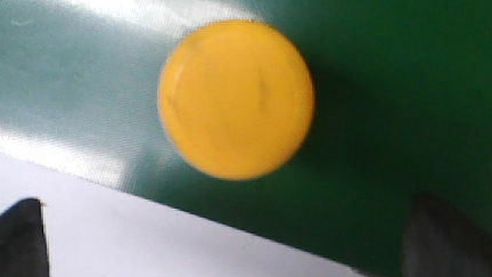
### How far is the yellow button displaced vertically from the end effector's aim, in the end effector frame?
2.0 cm up.

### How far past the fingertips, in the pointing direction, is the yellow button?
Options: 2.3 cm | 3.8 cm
3.8 cm

